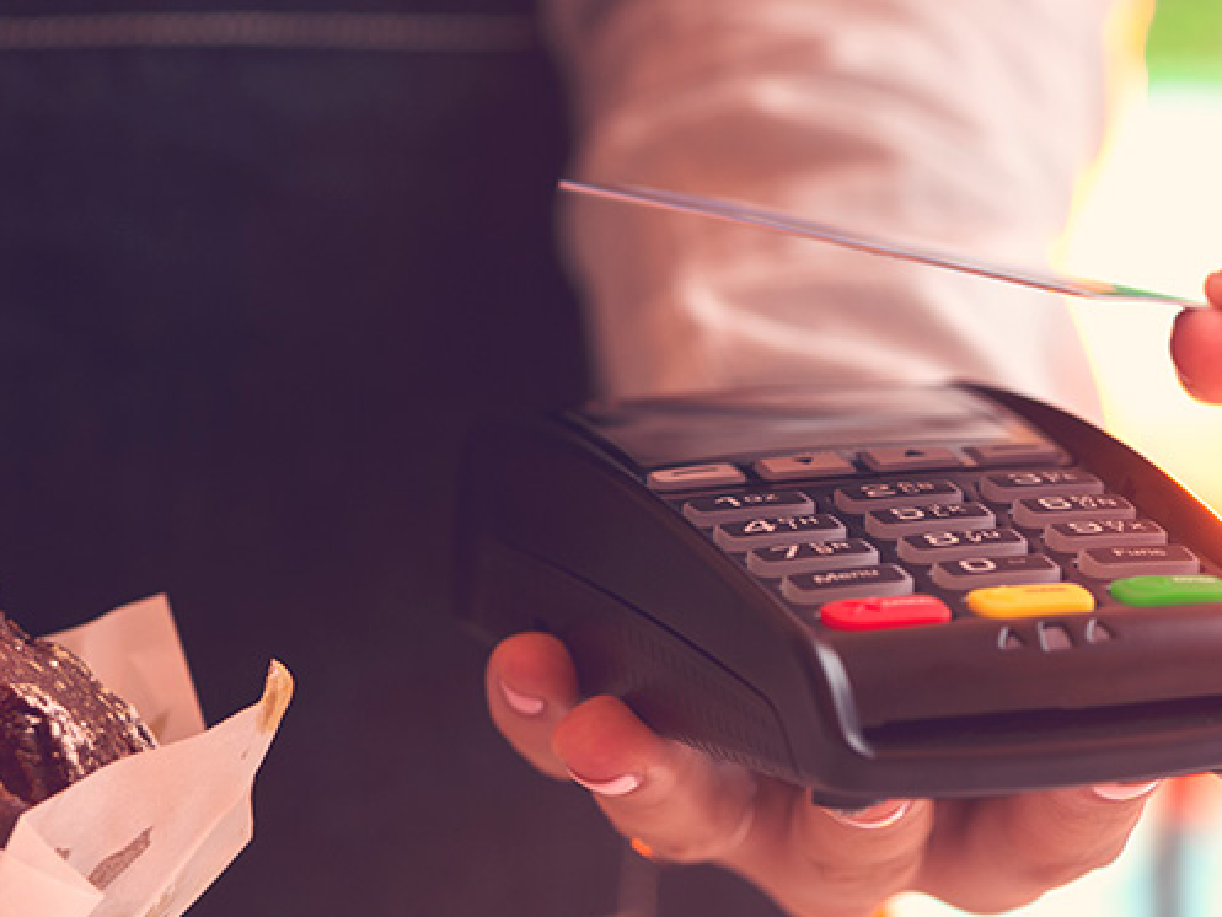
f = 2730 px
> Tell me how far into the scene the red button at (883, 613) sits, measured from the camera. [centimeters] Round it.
31
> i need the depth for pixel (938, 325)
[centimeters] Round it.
46
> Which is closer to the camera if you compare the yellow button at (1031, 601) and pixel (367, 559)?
yellow button at (1031, 601)
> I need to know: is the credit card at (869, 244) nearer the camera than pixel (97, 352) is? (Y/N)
Y
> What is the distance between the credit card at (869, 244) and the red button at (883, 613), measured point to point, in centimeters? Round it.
6
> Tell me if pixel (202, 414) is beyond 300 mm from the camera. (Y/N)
Y
